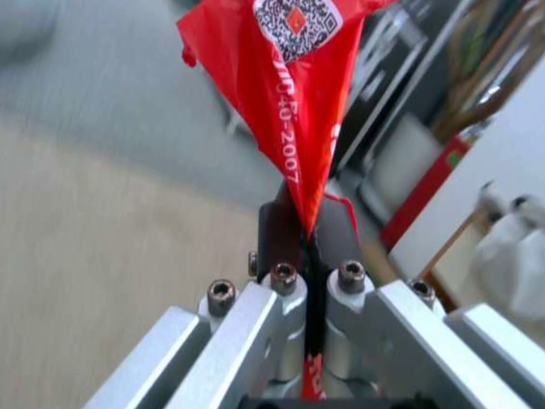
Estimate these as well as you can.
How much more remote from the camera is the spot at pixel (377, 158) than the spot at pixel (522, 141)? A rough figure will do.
74 cm
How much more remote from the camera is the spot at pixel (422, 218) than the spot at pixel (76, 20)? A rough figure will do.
20 cm
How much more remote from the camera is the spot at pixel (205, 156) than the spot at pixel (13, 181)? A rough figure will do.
55 cm
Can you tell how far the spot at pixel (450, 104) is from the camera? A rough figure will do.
181 cm
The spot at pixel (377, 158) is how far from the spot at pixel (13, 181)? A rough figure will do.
169 cm
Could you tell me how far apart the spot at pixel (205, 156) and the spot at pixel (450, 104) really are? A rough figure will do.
149 cm
